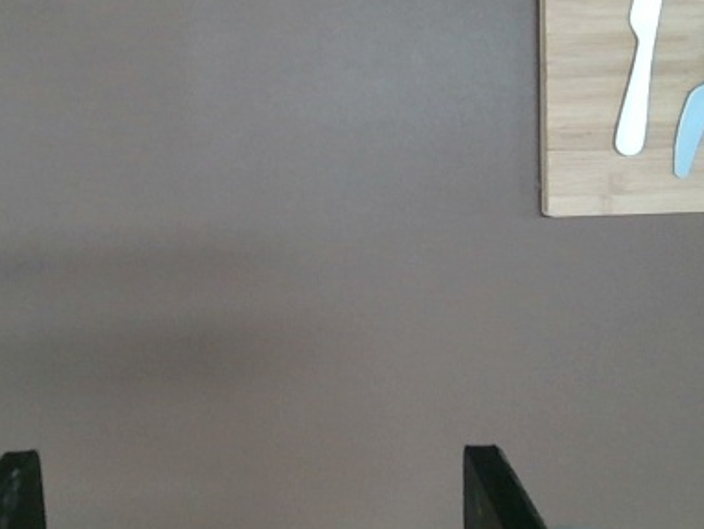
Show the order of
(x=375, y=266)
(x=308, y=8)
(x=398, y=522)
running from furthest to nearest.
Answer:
1. (x=398, y=522)
2. (x=375, y=266)
3. (x=308, y=8)

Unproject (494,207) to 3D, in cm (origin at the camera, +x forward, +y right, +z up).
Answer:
(60.9, 11.9, 4.9)

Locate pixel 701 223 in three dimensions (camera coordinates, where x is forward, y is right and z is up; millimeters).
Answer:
(623, 295, 36)

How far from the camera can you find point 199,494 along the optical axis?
2.081 ft

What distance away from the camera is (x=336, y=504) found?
2.113 feet

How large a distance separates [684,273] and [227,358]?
39.7cm

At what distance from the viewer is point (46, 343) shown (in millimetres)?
602

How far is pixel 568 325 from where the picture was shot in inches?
24.83

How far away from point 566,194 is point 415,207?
12.5 centimetres

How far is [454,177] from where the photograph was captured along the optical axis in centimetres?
60.3

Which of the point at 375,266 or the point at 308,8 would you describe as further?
the point at 375,266

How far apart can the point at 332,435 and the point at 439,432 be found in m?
0.09

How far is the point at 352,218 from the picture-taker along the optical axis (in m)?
0.60

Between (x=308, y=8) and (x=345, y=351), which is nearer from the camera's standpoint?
(x=308, y=8)

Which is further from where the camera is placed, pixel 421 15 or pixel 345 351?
pixel 345 351

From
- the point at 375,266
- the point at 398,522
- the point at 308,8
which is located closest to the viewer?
the point at 308,8

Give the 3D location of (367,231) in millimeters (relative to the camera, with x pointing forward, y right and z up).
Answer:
(605, 12, 29)

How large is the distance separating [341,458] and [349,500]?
0.129ft

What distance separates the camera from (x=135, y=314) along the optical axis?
1.979ft

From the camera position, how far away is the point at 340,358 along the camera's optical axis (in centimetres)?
62.2

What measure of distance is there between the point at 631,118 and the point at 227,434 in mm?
431

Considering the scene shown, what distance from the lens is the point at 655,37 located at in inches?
23.06

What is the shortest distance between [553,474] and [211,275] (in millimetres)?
345
